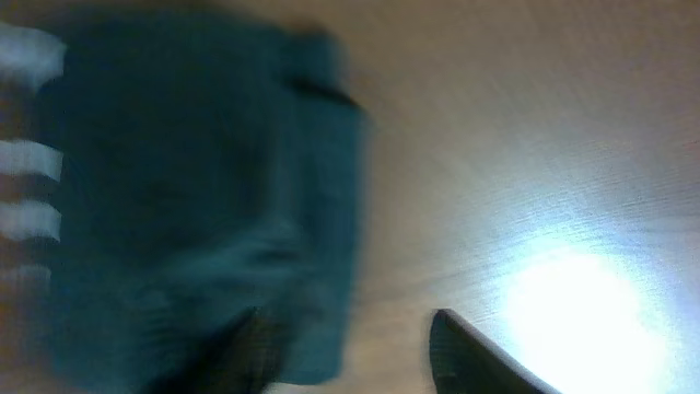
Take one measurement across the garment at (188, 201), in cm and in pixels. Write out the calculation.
Physical size ≈ 19.4 cm
Edges: (49, 201), (357, 201)
Apparent size = 357 - 49 = 308 px
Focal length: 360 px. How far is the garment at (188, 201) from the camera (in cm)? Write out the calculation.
Distance from the camera = focal length * physical size / apparent size = 360 * 19.4 / 308 = 22.7 cm
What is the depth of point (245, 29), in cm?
19.8
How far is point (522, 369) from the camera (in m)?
0.254
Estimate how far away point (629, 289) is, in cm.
23.9
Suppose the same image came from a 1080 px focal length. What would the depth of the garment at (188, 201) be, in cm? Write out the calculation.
Distance from the camera = focal length * physical size / apparent size = 1080 * 19.4 / 308 = 68.0 cm
